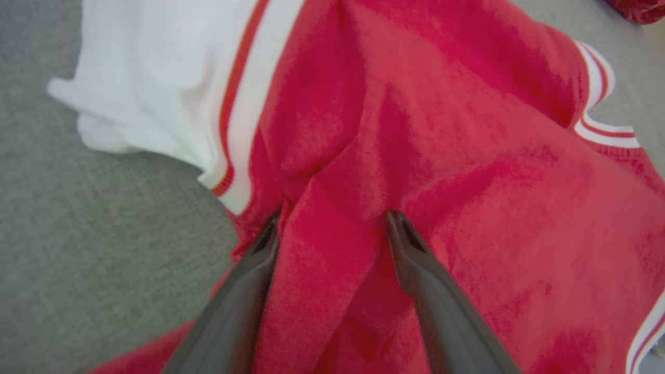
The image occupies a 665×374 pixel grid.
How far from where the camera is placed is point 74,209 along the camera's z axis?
7.4 cm

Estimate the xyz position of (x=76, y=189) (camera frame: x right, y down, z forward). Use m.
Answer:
(-0.077, 0.003, 0.075)

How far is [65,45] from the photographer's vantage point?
8.3cm

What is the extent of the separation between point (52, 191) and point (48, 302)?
3.2 cm

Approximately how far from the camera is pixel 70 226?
2.84 inches

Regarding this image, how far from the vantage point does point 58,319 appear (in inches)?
2.62

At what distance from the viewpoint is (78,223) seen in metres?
0.073

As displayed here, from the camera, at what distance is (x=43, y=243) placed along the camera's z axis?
6.9cm

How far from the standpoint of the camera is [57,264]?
0.069 m

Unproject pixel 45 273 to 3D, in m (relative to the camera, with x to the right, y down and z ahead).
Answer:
(-0.080, 0.026, 0.067)

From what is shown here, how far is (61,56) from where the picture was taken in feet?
0.268

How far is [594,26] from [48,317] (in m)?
0.363

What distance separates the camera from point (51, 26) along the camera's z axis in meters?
0.084

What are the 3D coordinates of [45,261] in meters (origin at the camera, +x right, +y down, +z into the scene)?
(-0.080, 0.023, 0.068)
